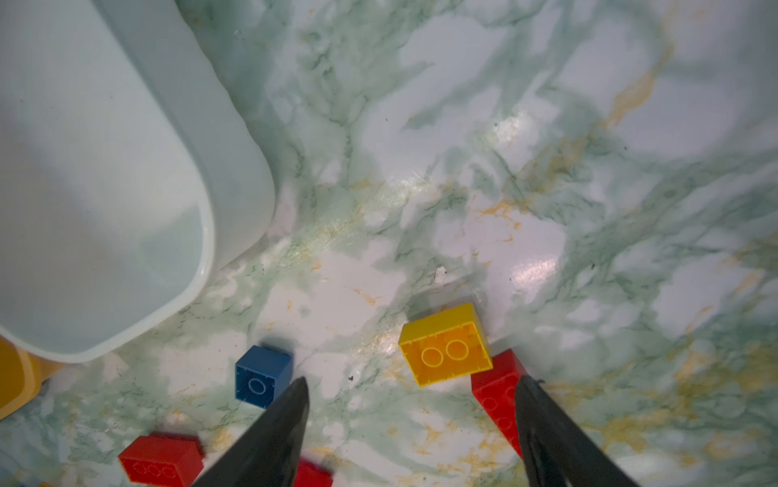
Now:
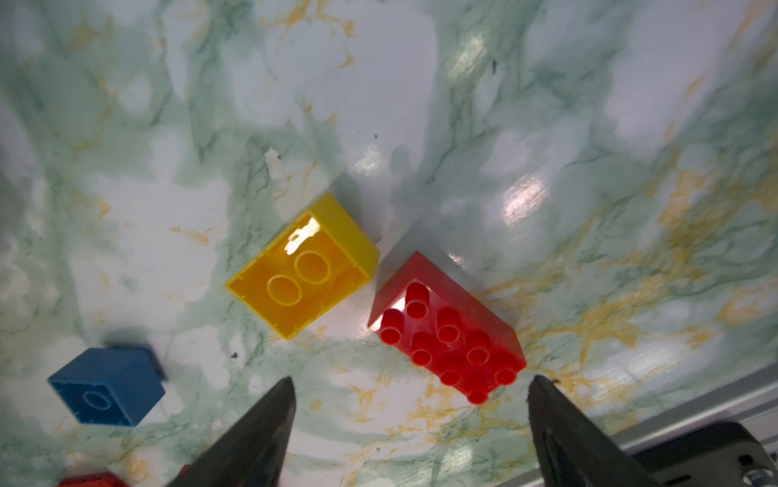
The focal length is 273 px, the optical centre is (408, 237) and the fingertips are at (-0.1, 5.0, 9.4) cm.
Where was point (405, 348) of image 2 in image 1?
[495, 414]
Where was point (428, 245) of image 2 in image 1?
[518, 348]
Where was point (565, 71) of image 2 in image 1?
[633, 280]
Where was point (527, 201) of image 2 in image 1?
[592, 340]
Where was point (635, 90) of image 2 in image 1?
[671, 301]
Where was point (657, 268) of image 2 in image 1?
[666, 404]
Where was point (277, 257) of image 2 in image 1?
[438, 338]
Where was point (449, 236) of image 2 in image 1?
[534, 346]
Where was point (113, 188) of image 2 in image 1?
[330, 257]
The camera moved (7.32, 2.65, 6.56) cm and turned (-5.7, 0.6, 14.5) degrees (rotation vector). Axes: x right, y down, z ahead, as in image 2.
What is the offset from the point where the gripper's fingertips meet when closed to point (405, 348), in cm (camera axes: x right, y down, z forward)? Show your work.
In image 1: (495, 414)
Lens distortion: small
Corrected for the turn = (495, 414) rotated by (5.7, -0.6, -14.5) degrees = (523, 352)
Shift in x = 523 - 405 = 118 px
Pixels from centre = 523 - 408 = 115 px
Depth = (focal length × move right - pixels from centre × move ahead) / shift = (273 × 7.32 - 115 × 6.56) / 118 = (1998.36 - 754.4) / 118 = 1243.96 / 118 = 10.5 cm
Right of the camera ≈ -0.1 cm
Down from the camera ≈ 4.0 cm
From the fingertips = (right, down, depth) - fingertips = (-0.1, 4.0, 10.5) - (-0.1, 5.0, 9.4) = (0.0, -1.0, 1.1) cm
Between the fingers? maybe
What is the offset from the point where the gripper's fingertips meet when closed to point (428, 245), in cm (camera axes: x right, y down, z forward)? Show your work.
In image 1: (518, 348)
Lens distortion: small
Corrected for the turn = (518, 348) rotated by (5.7, -0.6, -14.5) degrees = (532, 288)
Shift in x = 532 - 428 = 104 px
Pixels from centre = 532 - 408 = 124 px
Depth = (focal length × move right - pixels from centre × move ahead) / shift = (273 × 7.32 - 124 × 6.56) / 104 = (1998.36 - 813.44) / 104 = 1184.92 / 104 = 11.4 cm
Right of the camera = (x - centre x) × depth / focal length = (428 - 408) × 11.4 / 273 = 0.8 cm
Down from the camera = (y - centre y) × depth / focal length = (245 - 237) × 11.4 / 273 = 0.3 cm
From the fingertips = (right, down, depth) - fingertips = (0.8, 0.3, 11.4) - (-0.1, 5.0, 9.4) = (0.9, -4.7, 2.0) cm
Between the fingers? no
